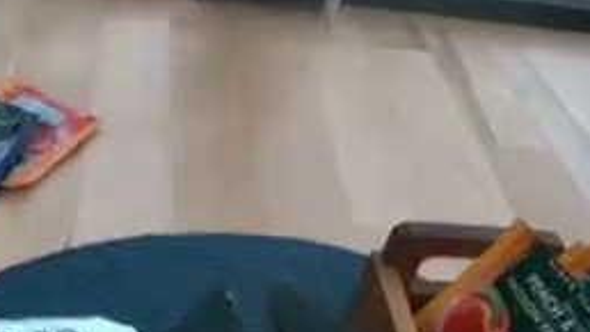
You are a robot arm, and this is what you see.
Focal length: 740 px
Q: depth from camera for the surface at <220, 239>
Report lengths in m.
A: About 0.351 m
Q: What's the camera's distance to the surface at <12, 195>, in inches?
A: About 13.6 in
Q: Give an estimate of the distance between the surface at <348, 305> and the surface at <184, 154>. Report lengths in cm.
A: About 13.3 cm
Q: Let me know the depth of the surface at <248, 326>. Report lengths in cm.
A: About 31.4 cm
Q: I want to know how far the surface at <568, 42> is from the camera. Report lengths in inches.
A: About 24.1 in
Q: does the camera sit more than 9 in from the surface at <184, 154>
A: Yes
